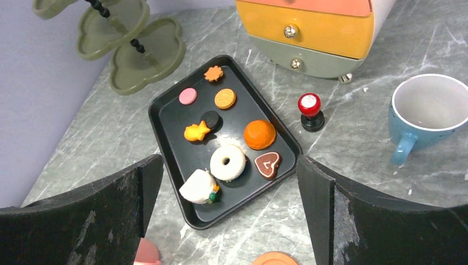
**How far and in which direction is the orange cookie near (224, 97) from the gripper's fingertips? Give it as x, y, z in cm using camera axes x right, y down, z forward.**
(-2.4, -9.2, 37.5)

